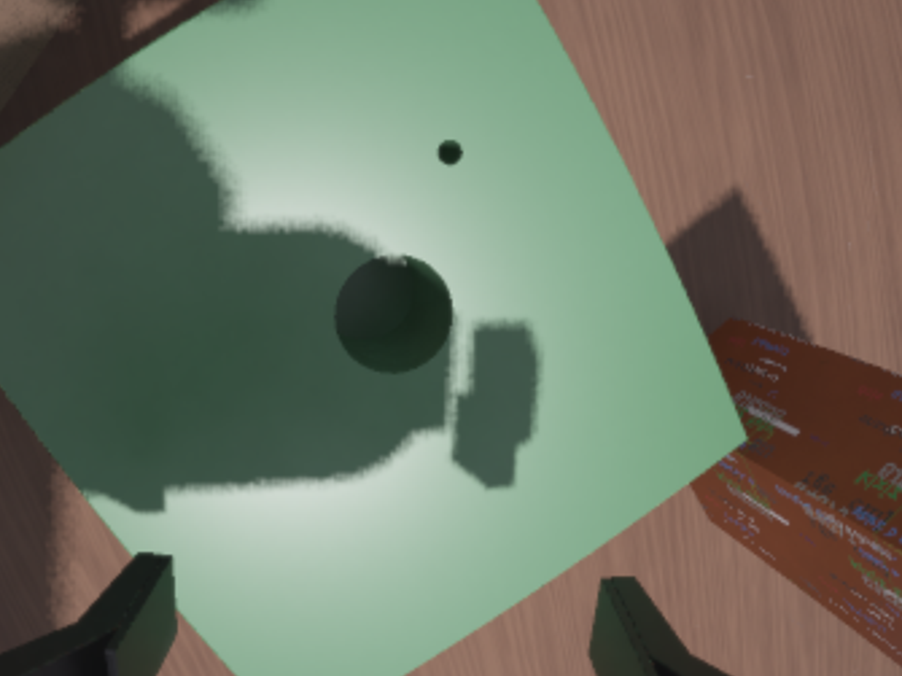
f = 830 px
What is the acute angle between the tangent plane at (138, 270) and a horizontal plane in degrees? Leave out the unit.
0

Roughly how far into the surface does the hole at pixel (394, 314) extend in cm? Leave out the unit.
3.5

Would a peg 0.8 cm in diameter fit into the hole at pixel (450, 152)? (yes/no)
no

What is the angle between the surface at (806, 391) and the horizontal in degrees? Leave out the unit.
90

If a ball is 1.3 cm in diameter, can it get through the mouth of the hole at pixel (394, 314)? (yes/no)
yes

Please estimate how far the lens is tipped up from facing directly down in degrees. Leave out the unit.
20

